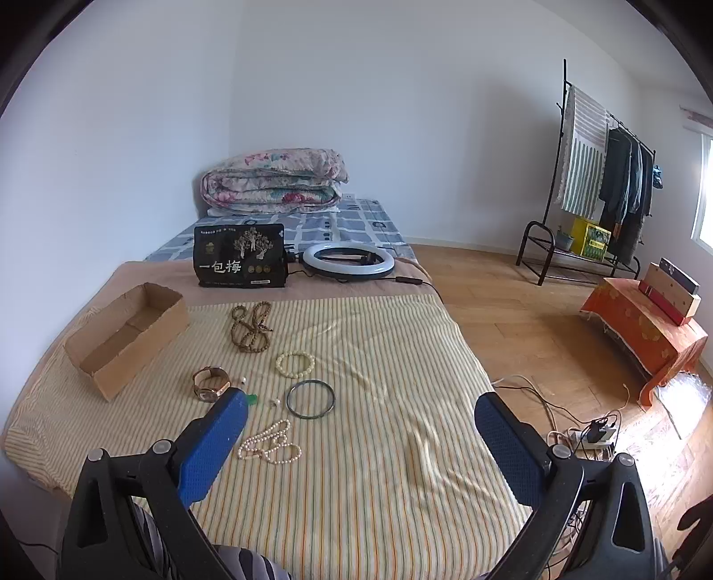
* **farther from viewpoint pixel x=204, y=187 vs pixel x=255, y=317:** Pixel x=204, y=187.
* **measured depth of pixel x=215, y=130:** 1.17 metres.
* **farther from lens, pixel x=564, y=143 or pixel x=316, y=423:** Pixel x=564, y=143.
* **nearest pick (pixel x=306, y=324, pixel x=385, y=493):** Pixel x=385, y=493.
